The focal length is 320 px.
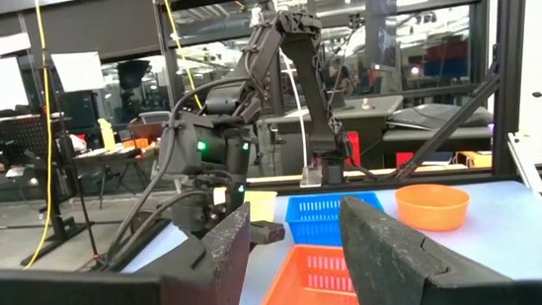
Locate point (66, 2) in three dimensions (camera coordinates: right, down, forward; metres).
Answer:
(-2.102, -1.542, 3.182)

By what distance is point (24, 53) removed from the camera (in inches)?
133.10

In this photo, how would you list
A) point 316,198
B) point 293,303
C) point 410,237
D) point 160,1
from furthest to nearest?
point 160,1
point 316,198
point 293,303
point 410,237

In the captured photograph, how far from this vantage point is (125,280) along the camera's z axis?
0.036m

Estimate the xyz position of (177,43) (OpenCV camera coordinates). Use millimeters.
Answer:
(-985, -1136, 3309)

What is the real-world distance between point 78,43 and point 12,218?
203.0 centimetres

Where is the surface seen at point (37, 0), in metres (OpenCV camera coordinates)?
(-2.370, -1.539, 3.121)

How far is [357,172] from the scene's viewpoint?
80.3cm

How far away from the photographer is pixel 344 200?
0.325 feet

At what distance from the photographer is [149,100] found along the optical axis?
347.4 centimetres

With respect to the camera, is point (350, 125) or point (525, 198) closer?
point (525, 198)

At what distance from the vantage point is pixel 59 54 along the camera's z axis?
3150 mm

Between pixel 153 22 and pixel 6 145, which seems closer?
pixel 6 145

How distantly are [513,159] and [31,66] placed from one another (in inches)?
164.94

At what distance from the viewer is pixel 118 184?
3693 millimetres

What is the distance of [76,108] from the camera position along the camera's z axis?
136.31 inches

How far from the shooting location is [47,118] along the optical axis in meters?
2.008

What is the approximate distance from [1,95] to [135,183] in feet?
5.595

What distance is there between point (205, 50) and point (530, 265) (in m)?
3.341

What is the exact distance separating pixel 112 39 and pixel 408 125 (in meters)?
3.251

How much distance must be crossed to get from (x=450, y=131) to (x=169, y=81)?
311.9 cm

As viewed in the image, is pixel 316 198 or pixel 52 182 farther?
pixel 52 182

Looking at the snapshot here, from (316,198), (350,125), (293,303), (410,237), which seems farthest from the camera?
(350,125)
